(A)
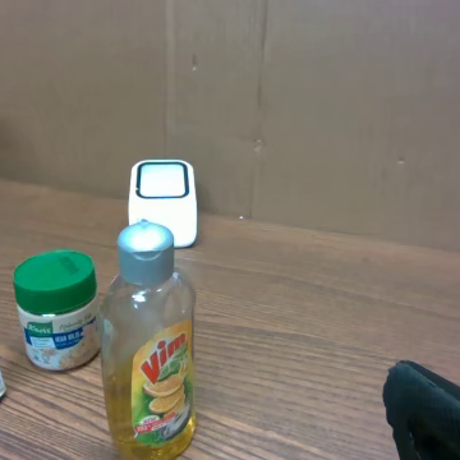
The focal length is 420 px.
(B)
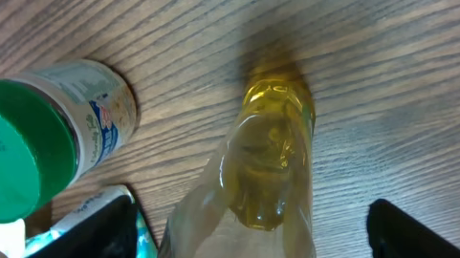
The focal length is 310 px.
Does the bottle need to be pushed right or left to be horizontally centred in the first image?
Right.
